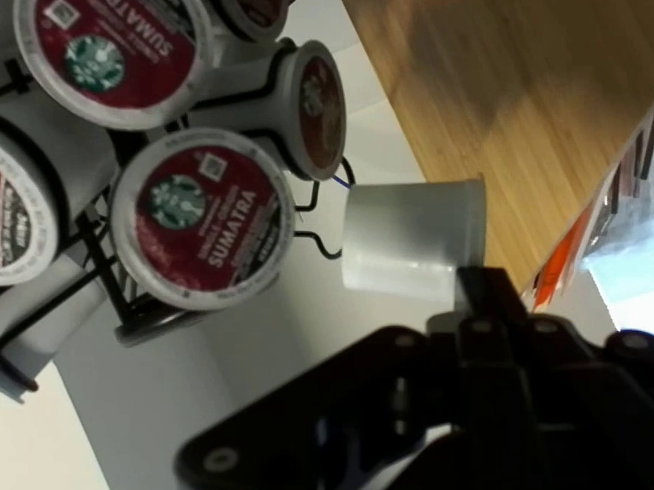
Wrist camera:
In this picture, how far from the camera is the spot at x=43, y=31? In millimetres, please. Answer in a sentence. The spot at x=43, y=31 sits 155 millimetres from the camera.
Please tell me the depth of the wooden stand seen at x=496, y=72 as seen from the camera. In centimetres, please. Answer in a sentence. Measured from the camera, the wooden stand seen at x=496, y=72 is 25.6 centimetres away.
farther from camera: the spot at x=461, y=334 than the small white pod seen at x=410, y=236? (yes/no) No.
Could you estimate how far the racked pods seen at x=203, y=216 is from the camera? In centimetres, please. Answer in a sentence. The racked pods seen at x=203, y=216 appears at a camera distance of 15.5 centimetres.
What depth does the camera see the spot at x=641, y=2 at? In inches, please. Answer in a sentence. From the lens, the spot at x=641, y=2 is about 7.3 inches away.
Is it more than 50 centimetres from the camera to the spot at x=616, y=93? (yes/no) No.
